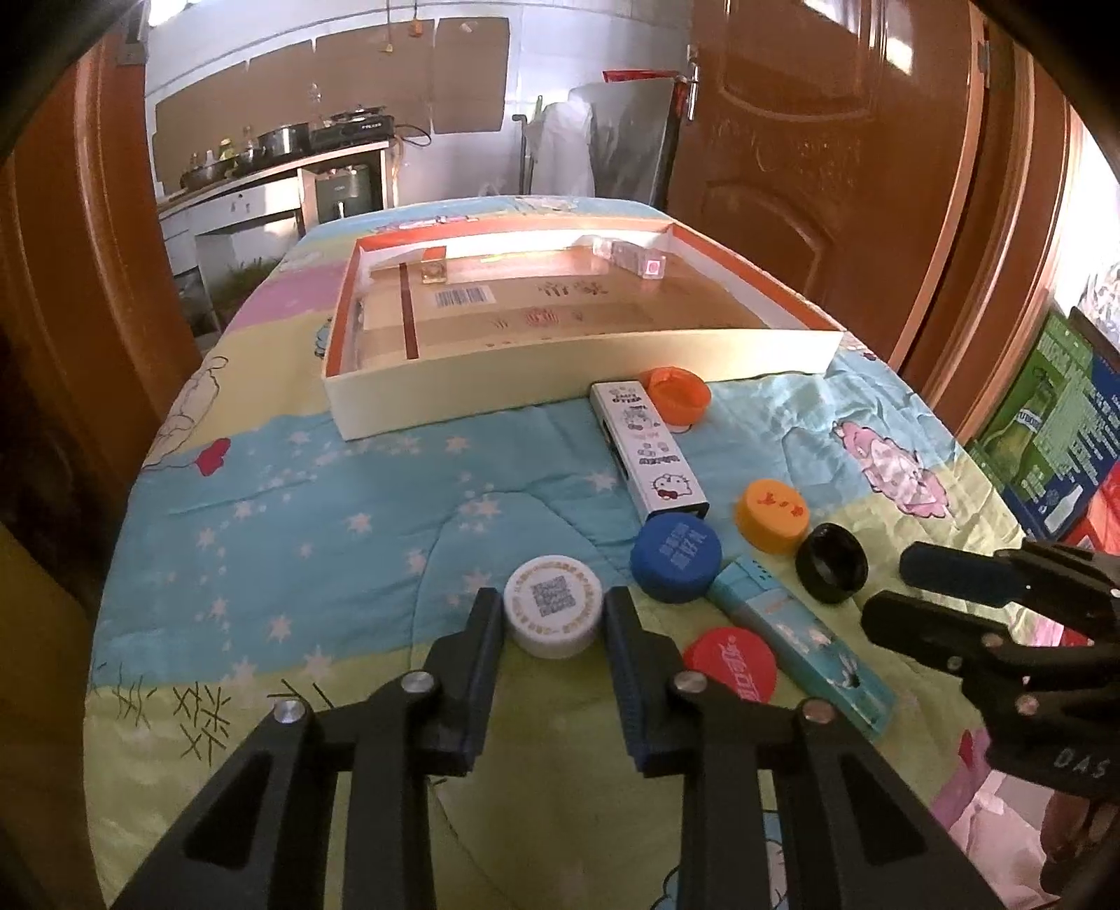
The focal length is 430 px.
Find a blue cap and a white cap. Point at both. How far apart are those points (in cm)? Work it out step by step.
Blue cap: at (678, 554), depth ≈ 13.3 cm
White cap: at (554, 598), depth ≈ 11.7 cm
Offset across the image ≈ 4.1 cm
Depth offset = 13.3 − 11.7 = 1.6 cm
Straight-line distance = √(offset across the image² + depth offset²) = √(4.1² + 1.6²) = 4.4 cm
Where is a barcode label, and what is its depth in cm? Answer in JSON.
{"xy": [476, 292], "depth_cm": 26.0}
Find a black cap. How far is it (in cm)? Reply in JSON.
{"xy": [830, 561], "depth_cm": 13.7}
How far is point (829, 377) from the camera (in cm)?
24.4
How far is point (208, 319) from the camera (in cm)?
131.2
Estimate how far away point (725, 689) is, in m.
0.074
